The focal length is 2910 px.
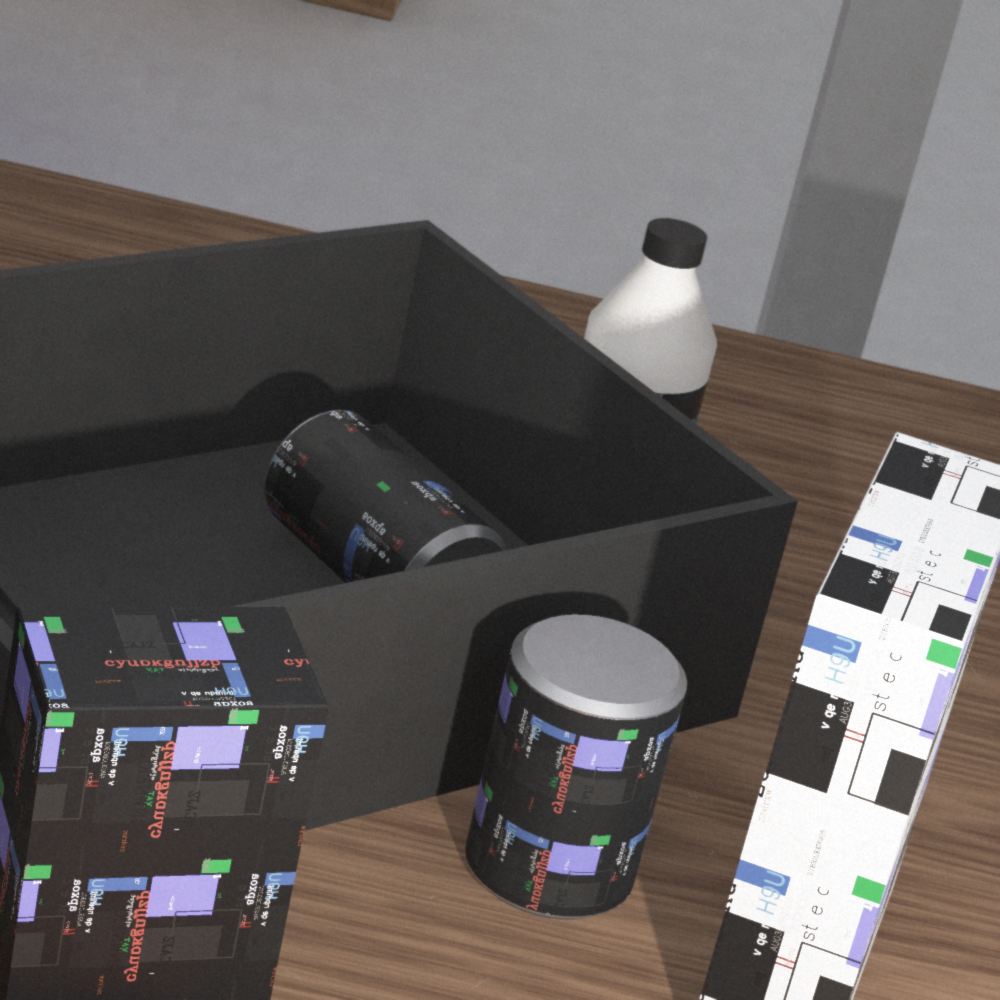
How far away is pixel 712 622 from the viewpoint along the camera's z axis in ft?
4.386

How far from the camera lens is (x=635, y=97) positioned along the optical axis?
4.413 meters

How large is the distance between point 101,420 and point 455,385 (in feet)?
0.617

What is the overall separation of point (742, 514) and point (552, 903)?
0.684 feet

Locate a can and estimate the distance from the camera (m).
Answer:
(367, 502), 1.374 m

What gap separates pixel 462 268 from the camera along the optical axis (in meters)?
1.493

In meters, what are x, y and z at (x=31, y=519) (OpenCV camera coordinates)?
(-0.228, 0.009, 1.412)

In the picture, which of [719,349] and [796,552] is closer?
[796,552]

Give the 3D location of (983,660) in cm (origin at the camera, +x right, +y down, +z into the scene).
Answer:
(24.6, 8.2, 147.9)

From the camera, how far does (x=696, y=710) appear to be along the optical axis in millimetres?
1364

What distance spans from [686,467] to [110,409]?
29.3 centimetres

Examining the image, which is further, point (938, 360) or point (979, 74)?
point (979, 74)

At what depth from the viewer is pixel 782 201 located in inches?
163.92

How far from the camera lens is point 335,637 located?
46.83 inches

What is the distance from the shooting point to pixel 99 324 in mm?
1418

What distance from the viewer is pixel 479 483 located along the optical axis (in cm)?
151.0

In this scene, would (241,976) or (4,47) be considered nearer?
(241,976)

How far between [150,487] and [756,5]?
3.596m
